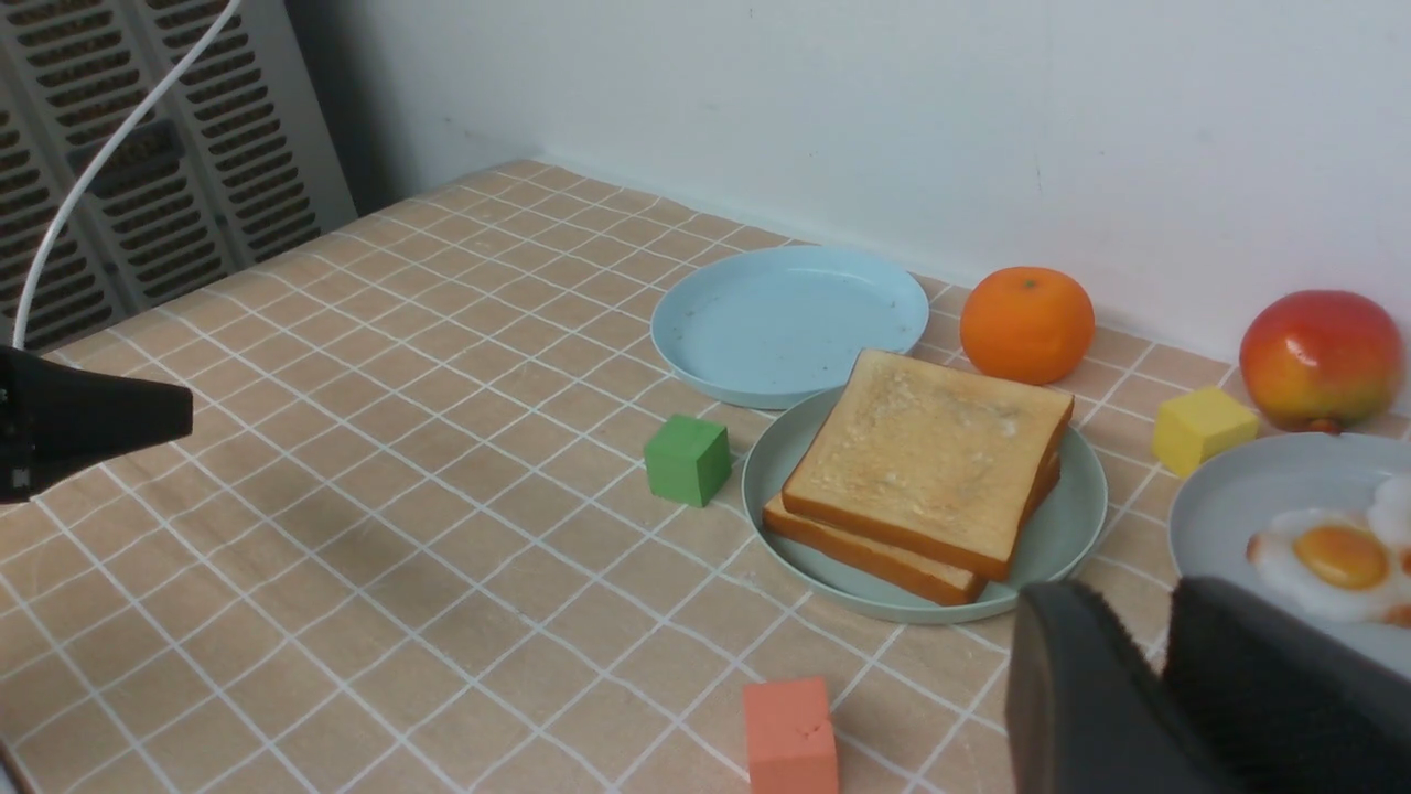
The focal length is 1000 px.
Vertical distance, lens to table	0.370 meters
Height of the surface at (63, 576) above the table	0.000 meters
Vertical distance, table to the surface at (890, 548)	0.018 meters
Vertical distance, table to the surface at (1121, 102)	0.141 meters
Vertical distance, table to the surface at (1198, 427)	0.033 meters
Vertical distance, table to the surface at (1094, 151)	0.109 meters
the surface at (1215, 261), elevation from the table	0.057 meters
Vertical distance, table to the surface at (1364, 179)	0.123 meters
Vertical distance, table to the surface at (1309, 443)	0.019 meters
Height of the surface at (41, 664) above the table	0.000 meters
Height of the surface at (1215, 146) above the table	0.125 meters
